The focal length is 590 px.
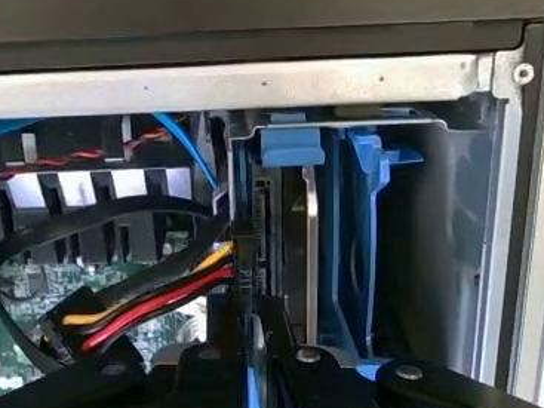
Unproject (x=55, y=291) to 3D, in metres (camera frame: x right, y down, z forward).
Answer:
(-0.120, 0.049, 0.317)

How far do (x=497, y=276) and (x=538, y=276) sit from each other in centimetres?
22.7

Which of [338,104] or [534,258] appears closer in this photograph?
[338,104]

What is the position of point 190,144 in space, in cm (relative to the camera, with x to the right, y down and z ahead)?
(-2.8, -2.1, 19.9)

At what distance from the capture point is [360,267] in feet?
0.695

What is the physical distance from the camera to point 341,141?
0.646 feet

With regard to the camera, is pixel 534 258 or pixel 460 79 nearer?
pixel 460 79

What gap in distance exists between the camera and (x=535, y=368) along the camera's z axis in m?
0.389

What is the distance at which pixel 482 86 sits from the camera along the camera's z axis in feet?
0.469

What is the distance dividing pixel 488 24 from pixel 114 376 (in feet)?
0.363

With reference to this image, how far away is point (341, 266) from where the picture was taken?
0.732ft

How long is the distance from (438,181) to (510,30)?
73mm

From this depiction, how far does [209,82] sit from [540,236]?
282 mm

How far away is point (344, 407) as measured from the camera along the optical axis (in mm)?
91

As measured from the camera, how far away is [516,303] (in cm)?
16.5

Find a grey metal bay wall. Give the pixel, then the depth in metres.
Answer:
(454, 236), 0.197 metres

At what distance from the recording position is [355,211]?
0.210m

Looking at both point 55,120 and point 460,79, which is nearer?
point 460,79
